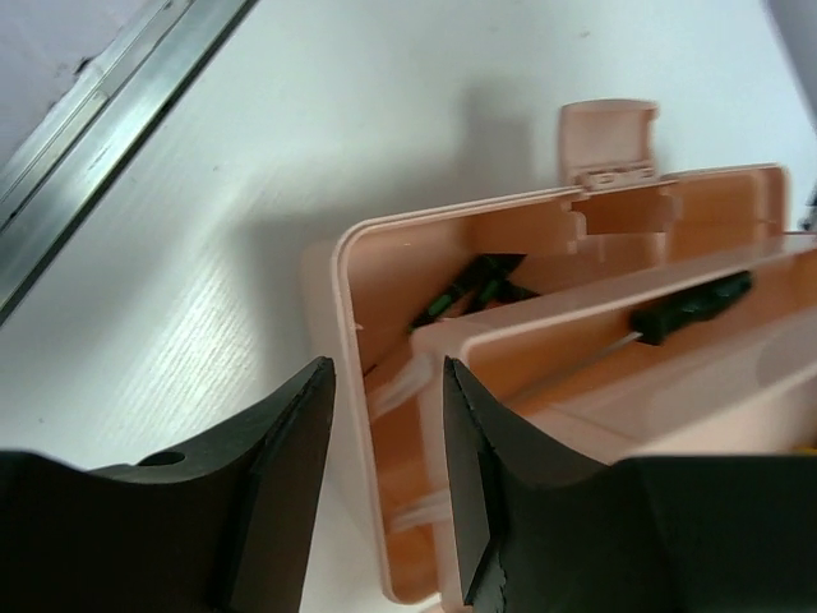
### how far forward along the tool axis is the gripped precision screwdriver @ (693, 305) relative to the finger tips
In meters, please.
0.118 meters

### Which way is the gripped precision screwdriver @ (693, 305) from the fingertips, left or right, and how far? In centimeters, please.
right by 18.3 centimeters

